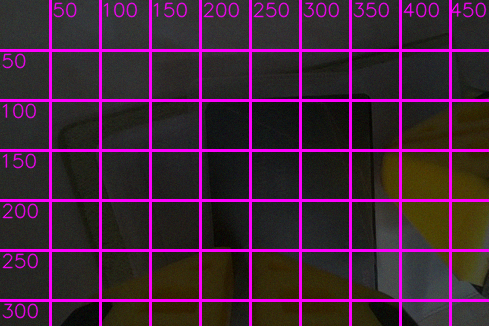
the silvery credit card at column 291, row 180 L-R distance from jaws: right: 0.6 inches
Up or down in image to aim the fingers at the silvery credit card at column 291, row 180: up
